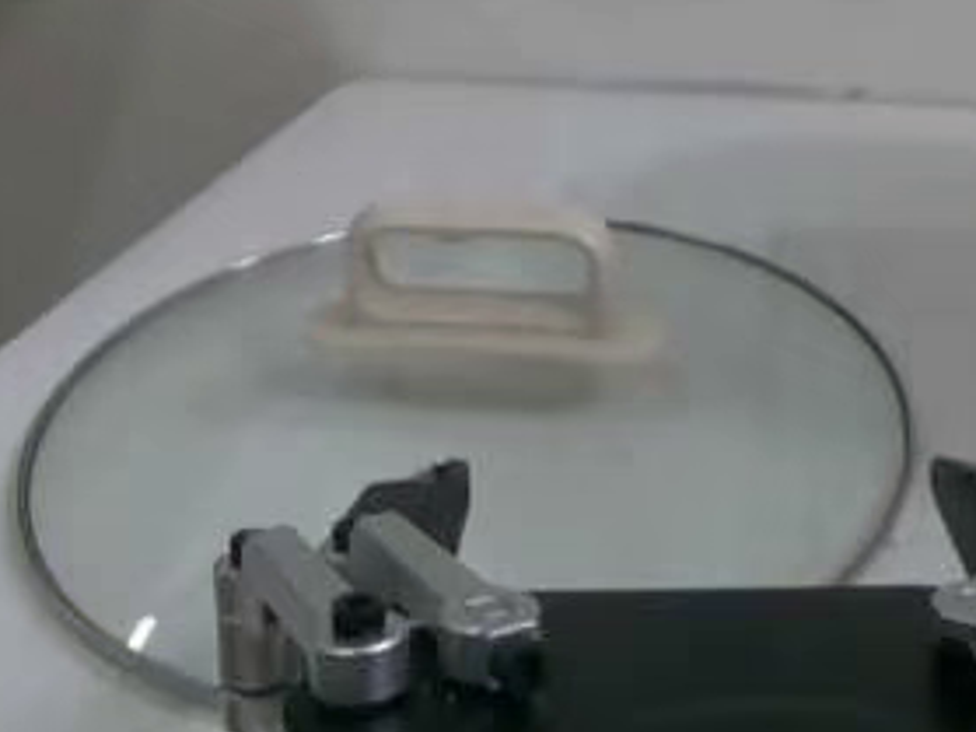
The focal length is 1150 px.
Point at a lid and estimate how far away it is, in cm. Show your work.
Pixel: (659, 394)
Endpoints: (19, 503), (875, 346)
Size in pixels = √((875 − 19)² + (503 − 346)²) = 870 px
Physical size ≈ 28.4 cm
Distance from the camera = focal length × physical size ÷ size in pixels = 1150 × 28.4 ÷ 870 = 37.5 cm
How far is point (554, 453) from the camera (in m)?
0.360
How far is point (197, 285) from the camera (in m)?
0.459
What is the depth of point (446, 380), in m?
0.395
